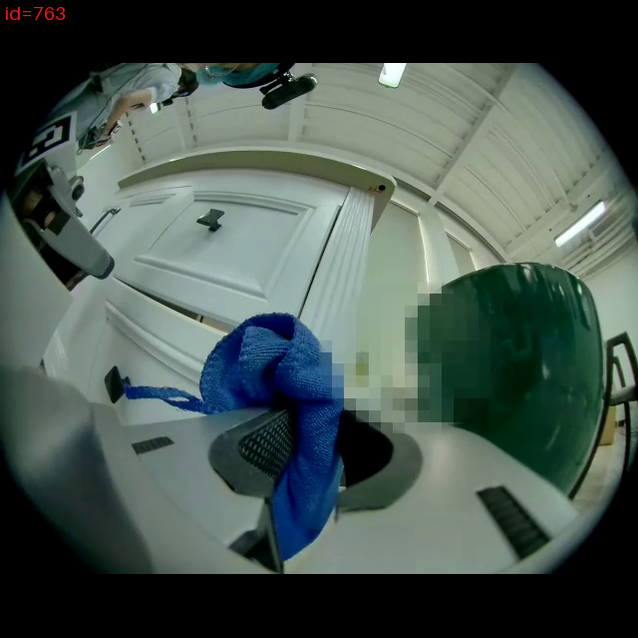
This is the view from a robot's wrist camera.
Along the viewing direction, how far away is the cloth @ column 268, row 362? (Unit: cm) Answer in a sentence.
I'd say 7.9 cm.
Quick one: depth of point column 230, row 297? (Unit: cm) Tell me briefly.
Somewhere near 12.9 cm.
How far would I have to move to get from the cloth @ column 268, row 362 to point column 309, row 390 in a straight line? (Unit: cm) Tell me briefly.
2.7 cm or so.
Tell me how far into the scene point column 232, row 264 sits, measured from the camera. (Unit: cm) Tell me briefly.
14.5 cm or so.
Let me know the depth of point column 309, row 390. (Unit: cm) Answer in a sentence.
I'd estimate 7.6 cm.
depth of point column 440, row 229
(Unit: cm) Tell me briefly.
134.7 cm, roughly.
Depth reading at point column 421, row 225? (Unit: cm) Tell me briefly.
Depth: 148.0 cm.
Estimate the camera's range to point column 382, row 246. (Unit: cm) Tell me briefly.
118.5 cm from the camera.
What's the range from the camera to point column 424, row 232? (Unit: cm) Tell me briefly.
Looks like 141.9 cm.
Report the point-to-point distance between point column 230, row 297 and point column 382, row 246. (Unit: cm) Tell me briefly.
About 139.6 cm, straight-line.
